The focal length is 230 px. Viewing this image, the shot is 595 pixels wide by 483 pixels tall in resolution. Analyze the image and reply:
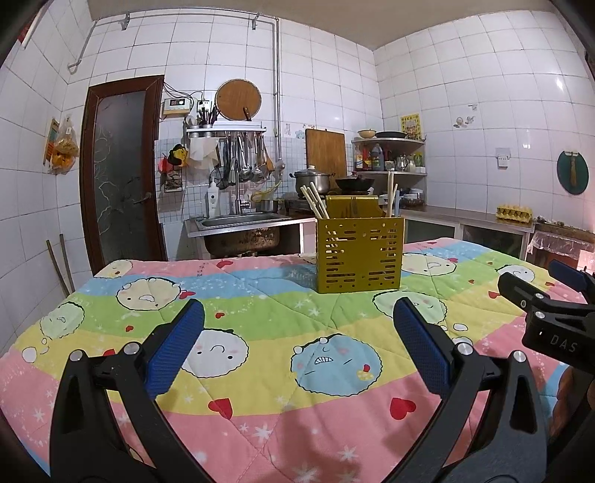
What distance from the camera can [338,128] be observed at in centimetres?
199.8

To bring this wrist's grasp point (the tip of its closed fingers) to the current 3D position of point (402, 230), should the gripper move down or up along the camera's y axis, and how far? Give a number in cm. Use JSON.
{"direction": "up", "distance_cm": 4.5}

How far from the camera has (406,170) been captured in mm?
1917

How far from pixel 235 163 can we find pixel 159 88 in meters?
0.87

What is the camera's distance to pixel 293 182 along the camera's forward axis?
6.023 ft

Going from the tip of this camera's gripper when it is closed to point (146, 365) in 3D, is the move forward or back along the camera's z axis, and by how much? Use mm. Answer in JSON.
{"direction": "back", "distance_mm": 74}

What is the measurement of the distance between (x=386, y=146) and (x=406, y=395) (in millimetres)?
2273

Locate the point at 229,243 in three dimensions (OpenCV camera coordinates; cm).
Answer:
(-36.1, 3.7, 118.9)

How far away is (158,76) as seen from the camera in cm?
115.4

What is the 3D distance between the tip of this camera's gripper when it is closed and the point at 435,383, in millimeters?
89

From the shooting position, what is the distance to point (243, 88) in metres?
1.48

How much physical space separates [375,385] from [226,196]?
1.59 metres

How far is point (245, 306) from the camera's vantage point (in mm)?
338

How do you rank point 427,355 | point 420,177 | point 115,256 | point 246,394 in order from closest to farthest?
1. point 427,355
2. point 246,394
3. point 115,256
4. point 420,177

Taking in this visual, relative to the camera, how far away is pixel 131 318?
10.51 inches

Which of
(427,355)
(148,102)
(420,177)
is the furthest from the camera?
(420,177)

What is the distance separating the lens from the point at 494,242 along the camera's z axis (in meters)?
1.27

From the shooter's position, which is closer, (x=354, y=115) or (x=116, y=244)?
(x=116, y=244)

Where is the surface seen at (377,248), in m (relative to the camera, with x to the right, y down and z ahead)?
(0.134, 0.020, 0.371)

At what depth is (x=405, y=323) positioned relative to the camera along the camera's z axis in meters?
0.09

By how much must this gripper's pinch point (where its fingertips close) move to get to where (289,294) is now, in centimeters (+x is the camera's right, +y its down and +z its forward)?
(-1.2, 6.2, 24.5)

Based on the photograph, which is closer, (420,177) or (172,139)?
(172,139)

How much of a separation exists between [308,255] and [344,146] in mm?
1778

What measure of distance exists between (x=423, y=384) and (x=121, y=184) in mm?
1800

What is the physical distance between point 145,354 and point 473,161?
7.372 ft

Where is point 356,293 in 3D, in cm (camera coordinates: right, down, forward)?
(9.8, 9.5, 36.7)

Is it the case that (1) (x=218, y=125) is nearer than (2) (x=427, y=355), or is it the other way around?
(2) (x=427, y=355)
